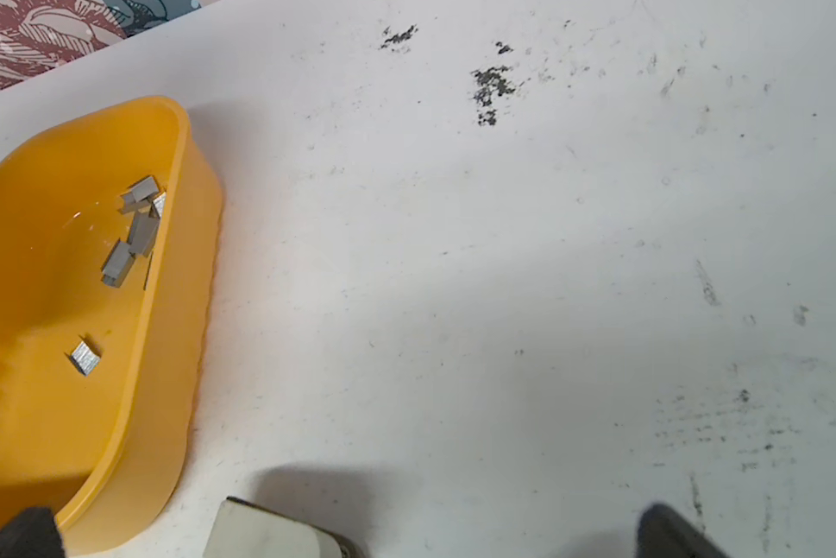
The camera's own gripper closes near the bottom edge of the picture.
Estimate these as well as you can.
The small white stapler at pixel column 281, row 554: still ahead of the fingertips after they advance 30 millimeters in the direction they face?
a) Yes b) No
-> a) Yes
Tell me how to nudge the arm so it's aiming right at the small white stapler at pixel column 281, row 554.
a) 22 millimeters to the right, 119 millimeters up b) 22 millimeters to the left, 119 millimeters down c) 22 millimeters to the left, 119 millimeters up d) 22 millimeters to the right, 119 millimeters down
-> b) 22 millimeters to the left, 119 millimeters down
